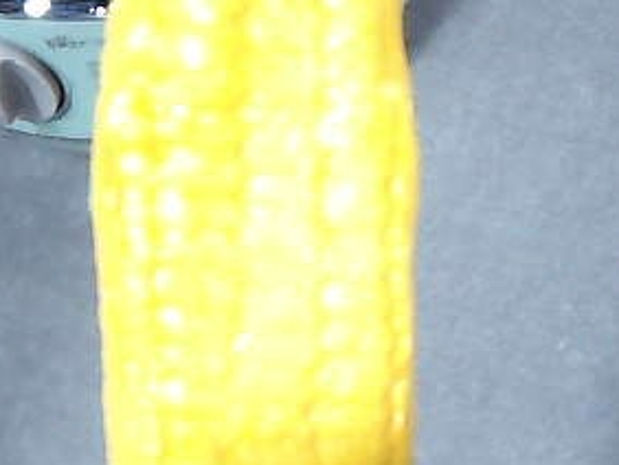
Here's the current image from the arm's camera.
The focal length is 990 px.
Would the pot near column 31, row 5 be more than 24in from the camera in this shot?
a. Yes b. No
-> b
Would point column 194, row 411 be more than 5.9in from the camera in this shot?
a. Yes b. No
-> b
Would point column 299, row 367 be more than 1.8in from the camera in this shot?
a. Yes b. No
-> a
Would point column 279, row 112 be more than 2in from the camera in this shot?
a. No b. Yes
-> b
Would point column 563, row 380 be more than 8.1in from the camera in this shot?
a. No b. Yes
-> b
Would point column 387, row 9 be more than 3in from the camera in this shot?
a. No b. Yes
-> b
